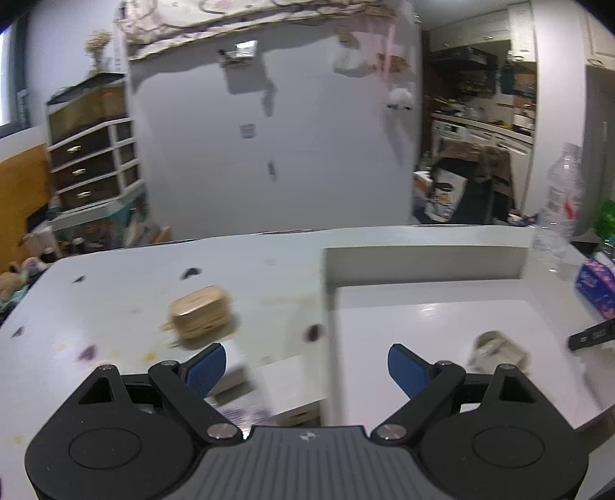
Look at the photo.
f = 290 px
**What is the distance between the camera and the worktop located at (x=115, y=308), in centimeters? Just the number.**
33.5

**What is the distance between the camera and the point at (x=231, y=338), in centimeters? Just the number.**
28.9

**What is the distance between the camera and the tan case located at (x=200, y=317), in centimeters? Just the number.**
28.0

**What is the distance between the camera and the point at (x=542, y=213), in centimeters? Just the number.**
32.6

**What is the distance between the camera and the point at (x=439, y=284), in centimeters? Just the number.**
34.3

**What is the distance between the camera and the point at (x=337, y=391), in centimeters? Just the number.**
23.1

